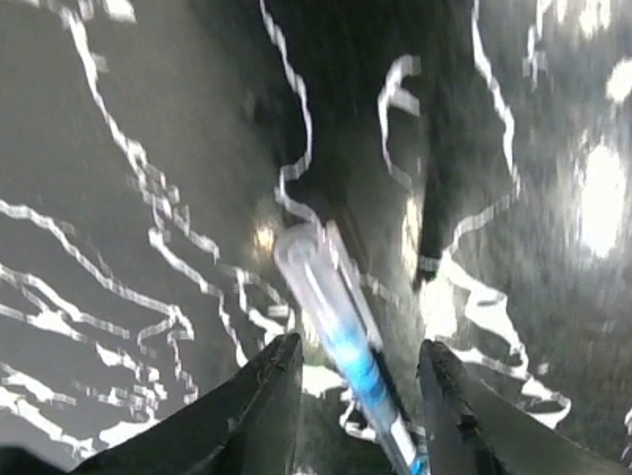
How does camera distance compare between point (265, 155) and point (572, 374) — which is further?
point (572, 374)

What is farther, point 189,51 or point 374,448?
point 374,448

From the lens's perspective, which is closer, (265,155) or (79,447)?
(265,155)

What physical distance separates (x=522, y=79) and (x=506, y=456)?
0.208 ft

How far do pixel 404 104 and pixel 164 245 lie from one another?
66mm

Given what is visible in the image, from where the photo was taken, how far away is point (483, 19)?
0.316 ft

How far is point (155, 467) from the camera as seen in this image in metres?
0.069

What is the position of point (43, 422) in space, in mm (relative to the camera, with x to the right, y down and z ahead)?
(-95, 65, 221)

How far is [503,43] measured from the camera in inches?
3.90

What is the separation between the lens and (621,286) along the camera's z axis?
0.142 m

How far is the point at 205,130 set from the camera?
0.387ft

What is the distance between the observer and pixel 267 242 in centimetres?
14.0

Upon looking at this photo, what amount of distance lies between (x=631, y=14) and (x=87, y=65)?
9.0 centimetres

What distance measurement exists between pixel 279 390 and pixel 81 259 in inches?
2.61

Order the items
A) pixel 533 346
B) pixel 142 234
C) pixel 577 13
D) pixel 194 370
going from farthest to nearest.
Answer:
pixel 194 370 → pixel 533 346 → pixel 142 234 → pixel 577 13

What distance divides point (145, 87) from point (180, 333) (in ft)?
0.261

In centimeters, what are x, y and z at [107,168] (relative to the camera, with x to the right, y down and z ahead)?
(-4.1, -1.4, 12.7)

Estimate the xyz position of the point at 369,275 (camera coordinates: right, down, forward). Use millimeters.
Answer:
(13, 9, 146)

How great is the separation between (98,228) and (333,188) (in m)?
0.054

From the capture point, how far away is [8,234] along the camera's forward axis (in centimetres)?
14.6

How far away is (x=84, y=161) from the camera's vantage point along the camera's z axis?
127mm

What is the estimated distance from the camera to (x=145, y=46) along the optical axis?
0.106 m

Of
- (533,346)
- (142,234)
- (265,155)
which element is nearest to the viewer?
(265,155)
